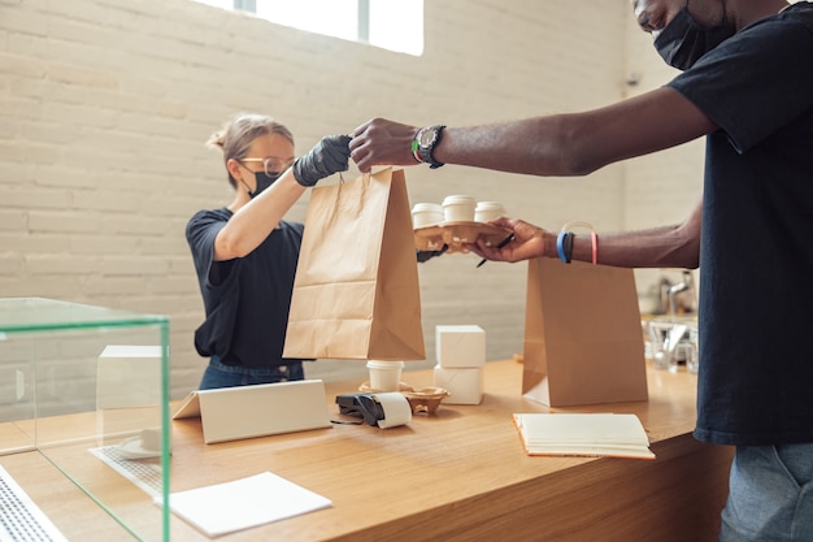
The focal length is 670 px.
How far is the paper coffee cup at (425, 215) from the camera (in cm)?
173.0
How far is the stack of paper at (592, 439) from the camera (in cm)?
125.3
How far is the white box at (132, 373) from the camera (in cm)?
76.3
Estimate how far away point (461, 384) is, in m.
1.637
